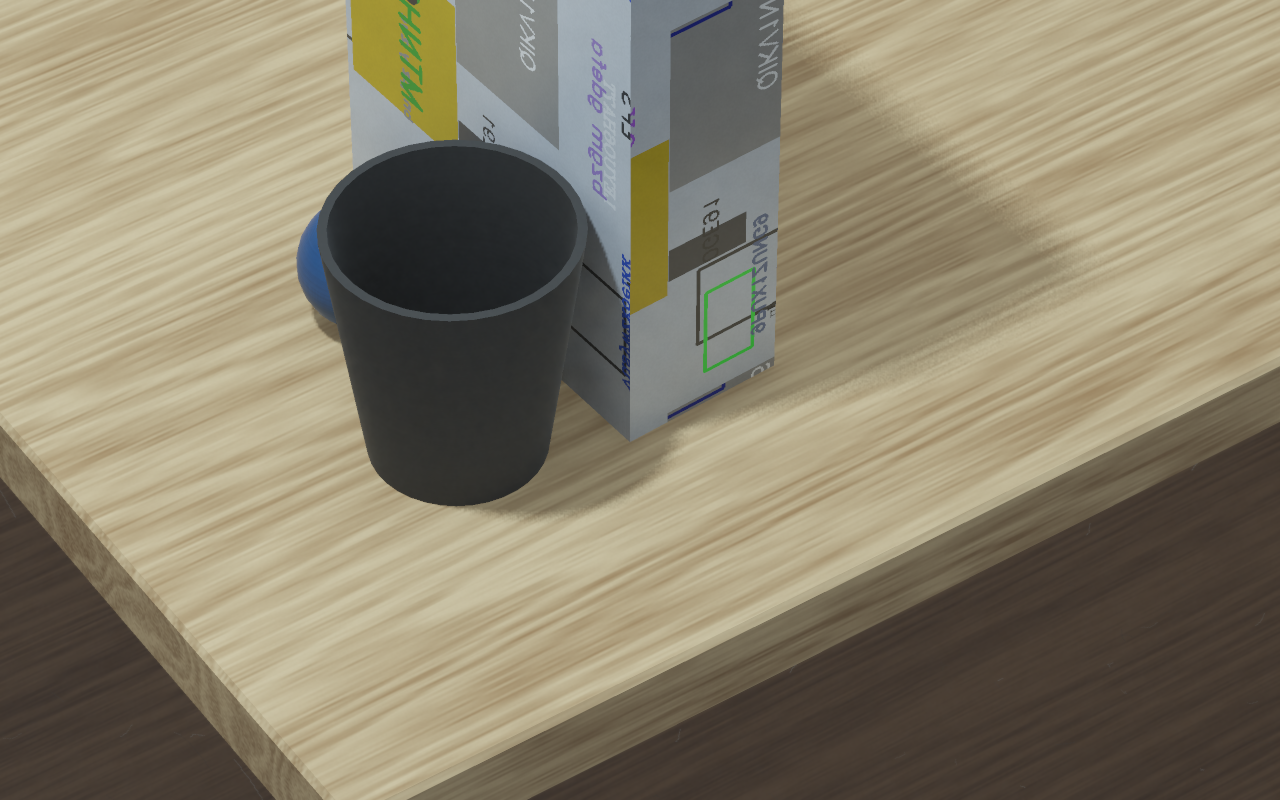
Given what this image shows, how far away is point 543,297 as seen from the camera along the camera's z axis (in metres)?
1.644

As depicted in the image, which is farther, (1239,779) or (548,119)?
(1239,779)

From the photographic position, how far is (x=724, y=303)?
1.715 meters

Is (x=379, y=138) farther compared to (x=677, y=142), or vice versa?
(x=379, y=138)

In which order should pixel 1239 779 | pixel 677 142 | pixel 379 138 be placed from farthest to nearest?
pixel 1239 779 → pixel 379 138 → pixel 677 142

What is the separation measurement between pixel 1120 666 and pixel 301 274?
45.90 inches

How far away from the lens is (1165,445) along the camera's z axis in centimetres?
174.4

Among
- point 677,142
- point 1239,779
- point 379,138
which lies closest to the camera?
point 677,142

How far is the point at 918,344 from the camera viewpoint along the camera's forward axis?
5.770ft

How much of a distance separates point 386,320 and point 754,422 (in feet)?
0.479

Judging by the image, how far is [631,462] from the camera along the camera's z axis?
172.0 cm

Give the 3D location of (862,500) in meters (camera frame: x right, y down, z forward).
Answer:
(0.068, 0.031, 1.708)

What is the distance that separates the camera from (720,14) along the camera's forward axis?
1.632m

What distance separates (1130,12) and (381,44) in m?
0.280

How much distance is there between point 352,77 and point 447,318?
0.163 meters

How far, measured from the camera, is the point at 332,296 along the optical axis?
1.664 meters

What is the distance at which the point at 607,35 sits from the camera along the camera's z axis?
1623mm

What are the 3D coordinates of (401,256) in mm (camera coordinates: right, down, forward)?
(-73, -44, 1710)

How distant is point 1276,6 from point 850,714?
0.989 metres

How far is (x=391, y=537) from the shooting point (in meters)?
1.696

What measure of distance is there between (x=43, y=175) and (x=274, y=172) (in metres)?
0.075

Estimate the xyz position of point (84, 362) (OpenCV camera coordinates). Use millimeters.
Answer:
(-175, -12, 1752)

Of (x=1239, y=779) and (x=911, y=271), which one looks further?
(x=1239, y=779)
